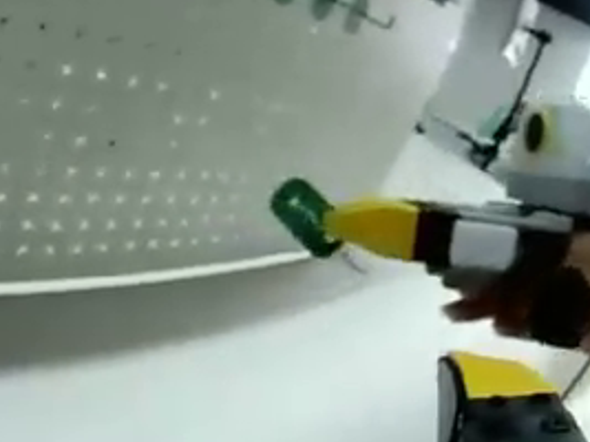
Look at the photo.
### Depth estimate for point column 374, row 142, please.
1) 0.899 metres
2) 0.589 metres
2

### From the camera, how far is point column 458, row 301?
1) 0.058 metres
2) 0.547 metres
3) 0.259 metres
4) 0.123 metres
3

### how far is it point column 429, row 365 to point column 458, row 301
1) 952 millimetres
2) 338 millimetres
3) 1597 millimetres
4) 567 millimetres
2

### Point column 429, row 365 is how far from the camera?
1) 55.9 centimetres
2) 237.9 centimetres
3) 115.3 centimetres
1

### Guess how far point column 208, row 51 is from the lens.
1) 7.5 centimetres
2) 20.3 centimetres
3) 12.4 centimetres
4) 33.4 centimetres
4

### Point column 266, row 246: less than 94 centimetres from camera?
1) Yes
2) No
1

